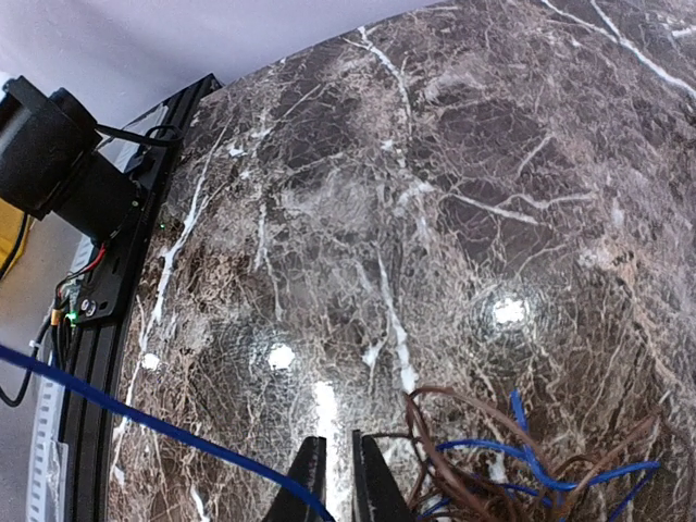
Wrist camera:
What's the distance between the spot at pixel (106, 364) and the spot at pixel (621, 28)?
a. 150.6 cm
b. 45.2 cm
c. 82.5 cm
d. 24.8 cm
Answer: b
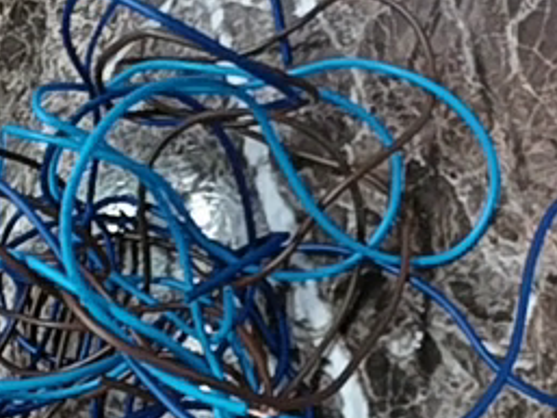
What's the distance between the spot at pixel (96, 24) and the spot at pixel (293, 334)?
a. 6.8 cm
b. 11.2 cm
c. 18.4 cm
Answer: b
